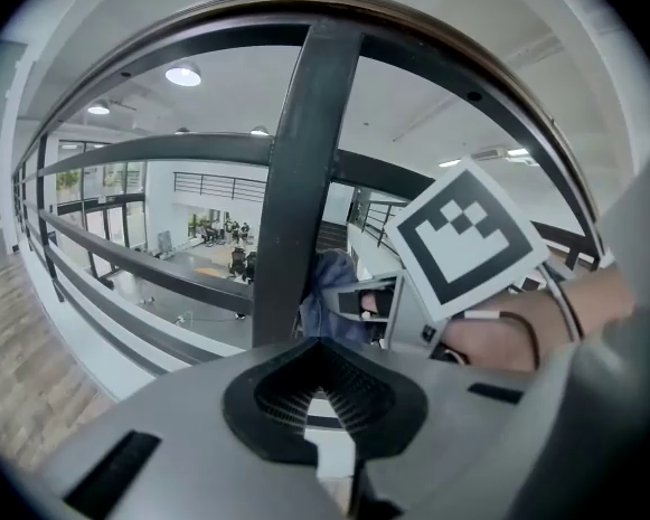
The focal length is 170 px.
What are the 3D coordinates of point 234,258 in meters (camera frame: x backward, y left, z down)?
(-5.853, 3.390, -0.023)

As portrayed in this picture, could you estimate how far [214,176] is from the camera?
217.23 inches

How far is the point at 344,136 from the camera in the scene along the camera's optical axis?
5.05 meters

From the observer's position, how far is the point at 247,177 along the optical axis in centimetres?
574.7

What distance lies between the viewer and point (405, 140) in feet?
15.37

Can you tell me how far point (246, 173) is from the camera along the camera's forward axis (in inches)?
224.71

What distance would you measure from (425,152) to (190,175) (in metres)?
9.30

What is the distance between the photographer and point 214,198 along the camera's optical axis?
5821mm

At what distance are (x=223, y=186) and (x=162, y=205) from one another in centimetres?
295.1

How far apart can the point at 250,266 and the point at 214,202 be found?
10.094ft

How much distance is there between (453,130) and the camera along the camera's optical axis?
3054 millimetres

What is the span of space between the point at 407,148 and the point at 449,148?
160.3 centimetres

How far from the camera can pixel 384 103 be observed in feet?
10.64

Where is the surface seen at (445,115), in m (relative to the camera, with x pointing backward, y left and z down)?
(-2.666, -2.836, -3.288)

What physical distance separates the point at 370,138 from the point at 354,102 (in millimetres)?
1745

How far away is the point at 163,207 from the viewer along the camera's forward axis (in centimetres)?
532.8

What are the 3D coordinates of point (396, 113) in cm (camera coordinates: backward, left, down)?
(-353.0, -200.5, -398.4)
